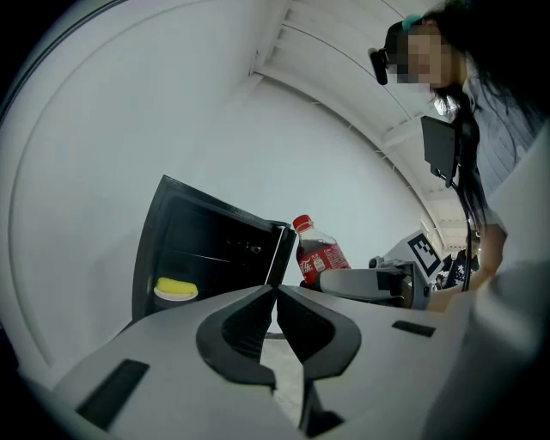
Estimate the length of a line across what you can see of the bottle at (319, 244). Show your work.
Actual size ~ 5.0 cm
Edge pixels: (297, 254), (333, 238)
Size in pixels = sqrt((333 - 297)**2 + (254 - 238)**2) = 39 px
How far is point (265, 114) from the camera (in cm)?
110.4
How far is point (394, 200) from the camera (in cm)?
164.4
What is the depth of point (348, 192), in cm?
132.7
